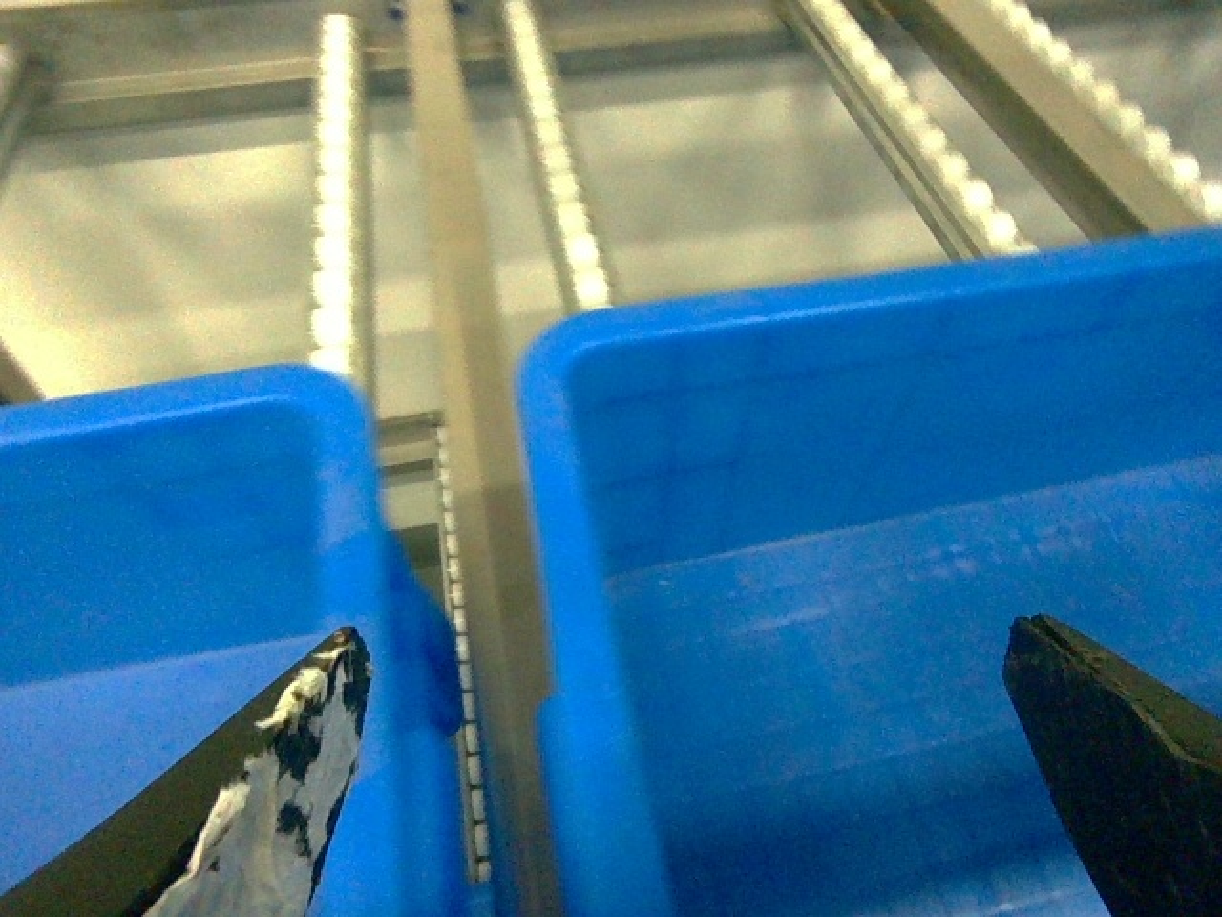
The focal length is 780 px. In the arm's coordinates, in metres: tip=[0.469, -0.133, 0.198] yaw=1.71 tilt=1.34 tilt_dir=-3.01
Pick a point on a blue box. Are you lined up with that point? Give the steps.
Blue box: at (860, 383)
Where the gripper would land if it went straight down: (678, 869)
Offset right in the picture: about 0.075 m
Offset up in the picture: about 0.170 m
Picture right, in the arm's axes = (cos(yaw), sin(yaw)) = (cos(1.71), sin(1.71)) = (-0.139, 0.990)
Picture up, in the arm's axes = (-sin(yaw), cos(yaw)) = (-0.990, -0.139)
Move = offset right * picture right + offset up * picture up = 0.075 * (-0.139, 0.990) + 0.170 * (-0.990, -0.139) = (-0.179, 0.051) m
Goal = tip + move = (0.469, -0.133) + (-0.179, 0.051) = (0.290, -0.082) m
Length of the move = sqrt((-0.179)^2 + 0.051^2) = 0.186 m
Lined up (within 0.02 m)? 0.186 >= 0.02, so no
